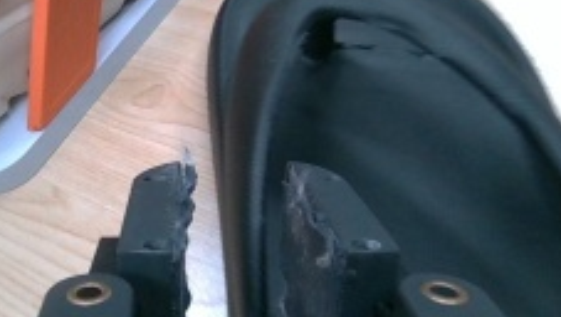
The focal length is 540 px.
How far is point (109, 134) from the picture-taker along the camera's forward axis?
0.702 feet

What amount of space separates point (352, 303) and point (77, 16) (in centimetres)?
16.6

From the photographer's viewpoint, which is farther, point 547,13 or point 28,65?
point 547,13

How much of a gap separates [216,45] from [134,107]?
43mm

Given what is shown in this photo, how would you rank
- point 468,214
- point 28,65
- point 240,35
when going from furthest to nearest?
point 240,35, point 28,65, point 468,214

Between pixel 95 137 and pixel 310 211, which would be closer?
pixel 310 211

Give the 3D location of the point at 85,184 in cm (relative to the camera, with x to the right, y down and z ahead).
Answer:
(-7.6, 1.0, 20.0)

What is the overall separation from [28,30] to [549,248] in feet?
0.646

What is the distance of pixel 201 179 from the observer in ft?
0.654

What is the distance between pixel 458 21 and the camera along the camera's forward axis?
0.226 m

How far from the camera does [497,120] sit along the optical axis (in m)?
0.201

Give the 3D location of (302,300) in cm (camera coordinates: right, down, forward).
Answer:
(0.4, 2.5, 9.5)

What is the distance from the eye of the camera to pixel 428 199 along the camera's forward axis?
0.615ft

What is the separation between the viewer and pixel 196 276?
0.177 meters

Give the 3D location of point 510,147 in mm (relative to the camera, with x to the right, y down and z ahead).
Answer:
(76, -3, 196)

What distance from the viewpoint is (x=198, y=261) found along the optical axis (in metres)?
0.180

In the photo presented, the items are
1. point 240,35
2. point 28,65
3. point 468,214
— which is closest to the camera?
point 468,214

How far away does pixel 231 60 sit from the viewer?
22.0 centimetres

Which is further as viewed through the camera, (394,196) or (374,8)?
(374,8)

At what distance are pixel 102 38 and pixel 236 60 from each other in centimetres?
6.4

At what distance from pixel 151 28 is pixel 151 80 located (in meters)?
0.031

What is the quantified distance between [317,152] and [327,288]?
118 millimetres

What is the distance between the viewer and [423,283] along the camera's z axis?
7.7cm
